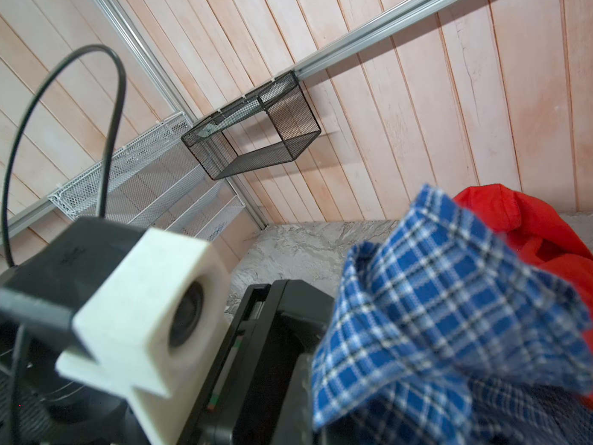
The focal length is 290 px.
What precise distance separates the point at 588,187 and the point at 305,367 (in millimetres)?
579

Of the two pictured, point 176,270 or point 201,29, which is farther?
point 201,29

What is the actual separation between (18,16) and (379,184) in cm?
88.9

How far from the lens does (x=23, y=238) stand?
0.658 metres

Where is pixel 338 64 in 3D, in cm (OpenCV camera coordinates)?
(8.3, -29.1, 54.0)

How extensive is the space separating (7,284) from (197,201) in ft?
2.639

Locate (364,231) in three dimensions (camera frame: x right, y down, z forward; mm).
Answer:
(169, 19, 701)

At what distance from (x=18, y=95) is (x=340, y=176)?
0.745m

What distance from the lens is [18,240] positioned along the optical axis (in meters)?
0.653

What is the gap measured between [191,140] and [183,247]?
2.380 ft

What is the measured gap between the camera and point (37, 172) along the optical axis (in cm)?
68.2

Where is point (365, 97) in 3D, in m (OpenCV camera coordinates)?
(0.137, -0.235, 0.550)

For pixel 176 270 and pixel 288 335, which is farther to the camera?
pixel 288 335

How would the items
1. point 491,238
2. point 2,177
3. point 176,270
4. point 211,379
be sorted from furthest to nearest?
point 2,177 > point 211,379 > point 176,270 > point 491,238

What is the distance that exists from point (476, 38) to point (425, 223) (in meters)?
0.478

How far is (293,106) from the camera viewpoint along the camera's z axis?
65.7 cm

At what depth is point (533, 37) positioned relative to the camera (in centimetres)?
35.5

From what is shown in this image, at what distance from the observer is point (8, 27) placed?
0.645 meters

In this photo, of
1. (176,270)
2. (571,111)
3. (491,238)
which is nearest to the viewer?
(491,238)

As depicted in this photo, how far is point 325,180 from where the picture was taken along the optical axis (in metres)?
0.756

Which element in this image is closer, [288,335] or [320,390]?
[320,390]

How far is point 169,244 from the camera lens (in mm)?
85

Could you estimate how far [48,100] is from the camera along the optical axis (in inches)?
27.20
